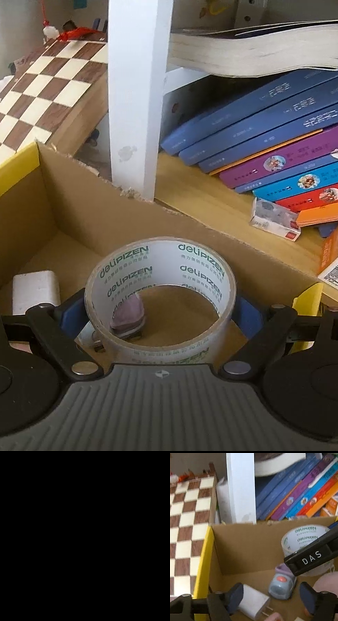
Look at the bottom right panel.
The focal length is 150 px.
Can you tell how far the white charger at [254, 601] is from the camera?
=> 22.0 centimetres.
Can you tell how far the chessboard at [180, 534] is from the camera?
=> 25.6 centimetres.
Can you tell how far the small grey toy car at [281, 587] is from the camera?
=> 22.9 centimetres.
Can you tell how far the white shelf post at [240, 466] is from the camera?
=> 23.8 centimetres.
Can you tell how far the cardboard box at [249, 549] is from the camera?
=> 27.3 centimetres.
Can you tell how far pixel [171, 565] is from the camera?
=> 23.0 centimetres.
